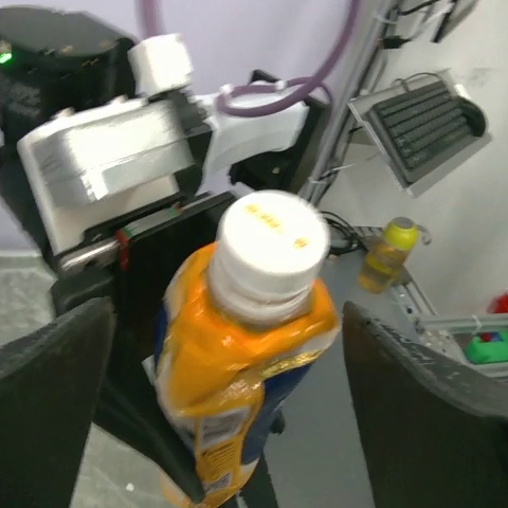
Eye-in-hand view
1. Taking the camera as the origin, where is the bottle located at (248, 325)? Express it as x, y, z in millimeters along x right, y up, z backward.
(1, -21, -139)
